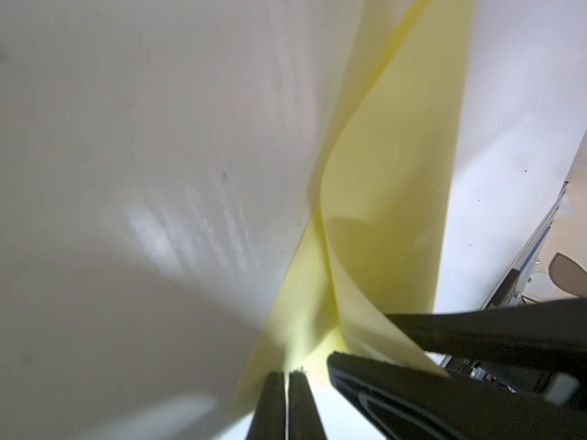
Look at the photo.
Seen from the camera, point (128, 381) lies at a depth of 6.0 centimetres.
The depth of point (168, 438) is 7.4 centimetres.
The camera sees point (81, 369) at a depth of 5.2 centimetres.
